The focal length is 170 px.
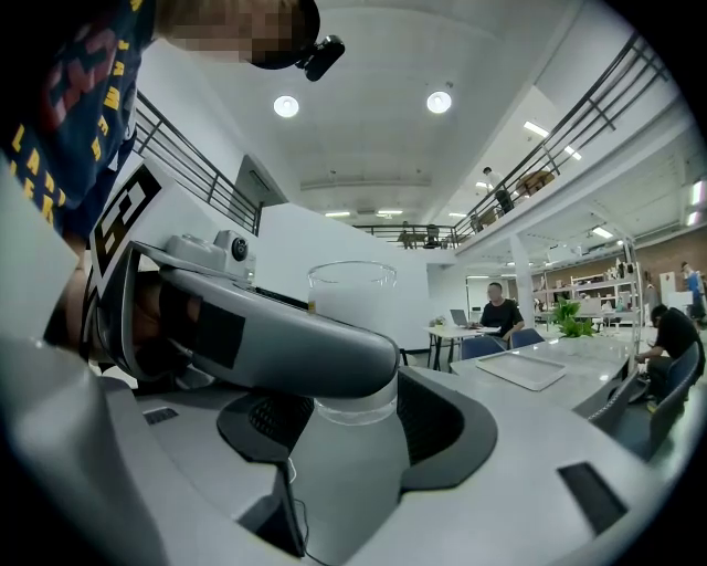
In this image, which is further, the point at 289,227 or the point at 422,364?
the point at 289,227

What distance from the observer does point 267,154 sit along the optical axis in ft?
11.74

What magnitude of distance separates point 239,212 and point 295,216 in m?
1.57

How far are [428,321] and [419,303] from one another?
445mm

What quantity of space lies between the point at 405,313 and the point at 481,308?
5851mm

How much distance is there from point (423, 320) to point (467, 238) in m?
3.64

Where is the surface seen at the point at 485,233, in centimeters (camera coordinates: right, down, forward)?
(320.7, -125.7, 336.0)

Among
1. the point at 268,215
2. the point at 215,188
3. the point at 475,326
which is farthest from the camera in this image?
the point at 268,215

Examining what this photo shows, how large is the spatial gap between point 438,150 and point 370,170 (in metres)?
2.49

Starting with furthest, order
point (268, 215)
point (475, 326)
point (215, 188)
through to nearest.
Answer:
1. point (268, 215)
2. point (215, 188)
3. point (475, 326)

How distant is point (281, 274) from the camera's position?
3508mm

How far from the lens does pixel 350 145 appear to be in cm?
436.1

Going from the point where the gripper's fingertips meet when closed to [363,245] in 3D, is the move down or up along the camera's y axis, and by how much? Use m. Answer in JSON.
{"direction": "up", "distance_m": 0.910}

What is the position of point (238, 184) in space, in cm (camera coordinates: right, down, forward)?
(-373.9, -326.6, 425.1)

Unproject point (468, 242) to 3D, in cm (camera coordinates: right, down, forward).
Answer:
(327.2, -121.5, 413.3)

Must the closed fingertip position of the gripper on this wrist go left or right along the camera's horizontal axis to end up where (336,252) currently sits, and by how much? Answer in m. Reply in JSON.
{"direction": "left", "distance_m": 0.374}

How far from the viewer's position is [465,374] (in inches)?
25.93

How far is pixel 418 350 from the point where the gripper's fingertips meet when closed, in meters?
3.83

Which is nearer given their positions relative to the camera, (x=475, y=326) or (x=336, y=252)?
(x=475, y=326)

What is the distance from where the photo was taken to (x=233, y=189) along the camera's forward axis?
288.5 centimetres

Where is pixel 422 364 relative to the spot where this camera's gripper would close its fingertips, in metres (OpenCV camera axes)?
(1.250, 1.383, 2.638)

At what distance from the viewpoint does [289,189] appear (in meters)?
5.25

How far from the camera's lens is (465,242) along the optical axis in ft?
14.15

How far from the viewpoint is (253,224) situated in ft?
12.13

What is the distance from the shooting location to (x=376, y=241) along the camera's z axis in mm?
3598

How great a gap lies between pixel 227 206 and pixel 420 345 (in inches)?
205.95

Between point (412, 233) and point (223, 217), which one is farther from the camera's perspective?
point (412, 233)
